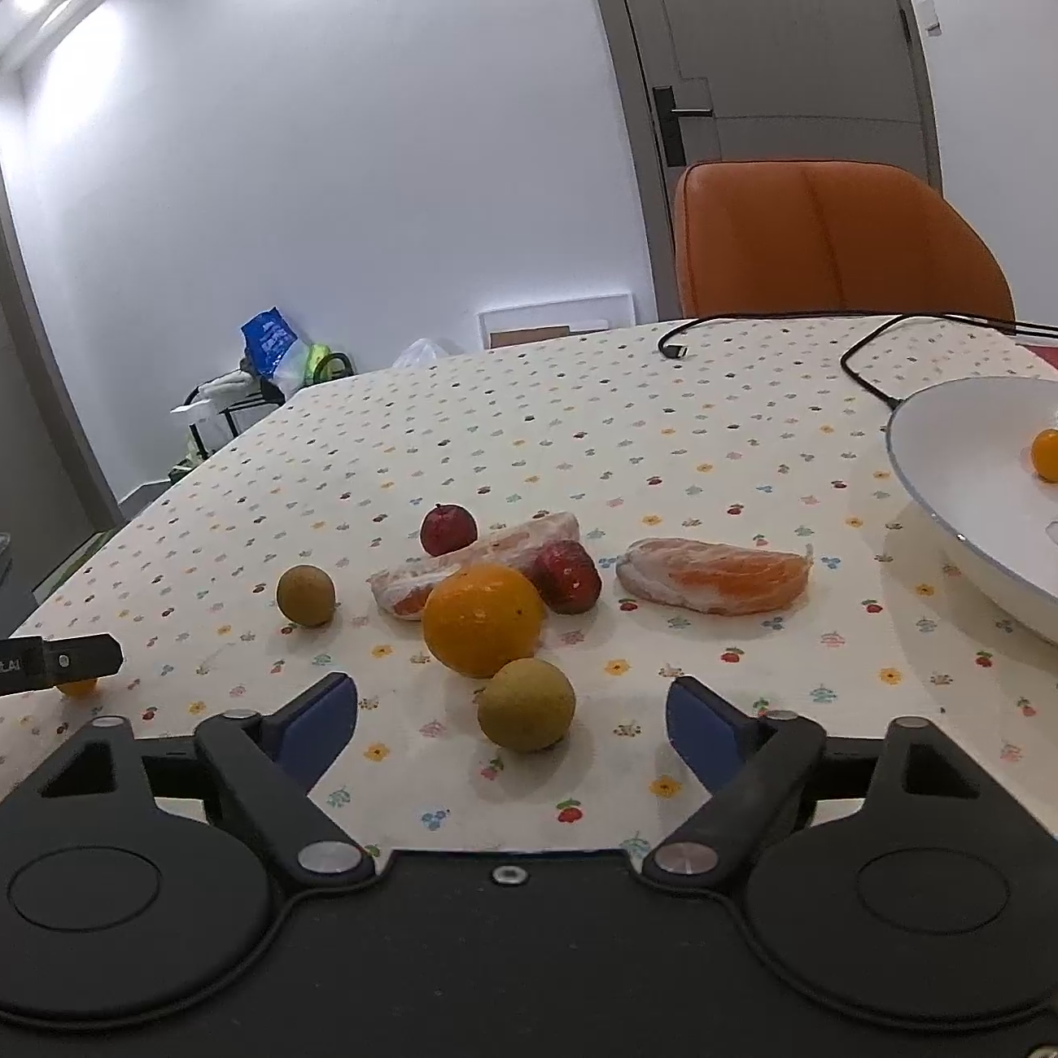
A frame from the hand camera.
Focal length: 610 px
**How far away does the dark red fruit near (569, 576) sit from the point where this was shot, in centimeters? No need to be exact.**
21 cm

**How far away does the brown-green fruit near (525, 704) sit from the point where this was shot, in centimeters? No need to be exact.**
16 cm

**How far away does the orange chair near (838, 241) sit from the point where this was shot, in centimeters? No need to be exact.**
58 cm

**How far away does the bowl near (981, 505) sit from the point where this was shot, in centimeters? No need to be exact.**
20 cm

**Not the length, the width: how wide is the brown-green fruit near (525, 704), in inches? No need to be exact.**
1 in

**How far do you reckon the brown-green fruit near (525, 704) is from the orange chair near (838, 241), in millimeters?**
692 mm

